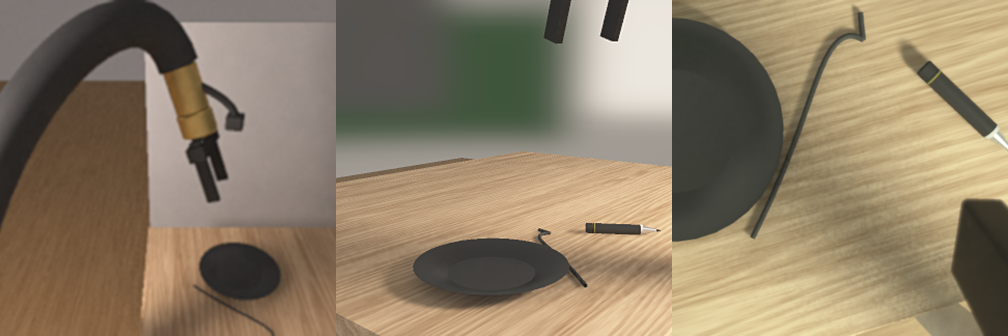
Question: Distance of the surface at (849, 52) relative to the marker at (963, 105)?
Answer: approximately 109 mm

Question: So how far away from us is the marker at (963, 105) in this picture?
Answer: approximately 395 mm

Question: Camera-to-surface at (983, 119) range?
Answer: approximately 398 mm

